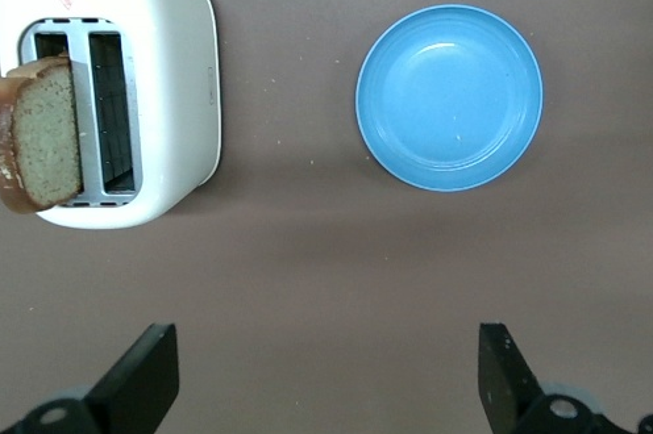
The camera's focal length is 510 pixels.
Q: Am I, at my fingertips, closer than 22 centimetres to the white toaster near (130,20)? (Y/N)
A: N
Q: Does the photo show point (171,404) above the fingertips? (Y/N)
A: N
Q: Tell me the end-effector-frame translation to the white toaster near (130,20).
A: 16.6 centimetres to the left, 13.4 centimetres up and 23.4 centimetres forward
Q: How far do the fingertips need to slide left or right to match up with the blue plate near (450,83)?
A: 10.5 centimetres to the right
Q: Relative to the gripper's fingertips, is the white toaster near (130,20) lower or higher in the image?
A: higher
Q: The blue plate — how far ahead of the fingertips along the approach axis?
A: 39.6 centimetres
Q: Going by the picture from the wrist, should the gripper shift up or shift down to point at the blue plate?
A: up
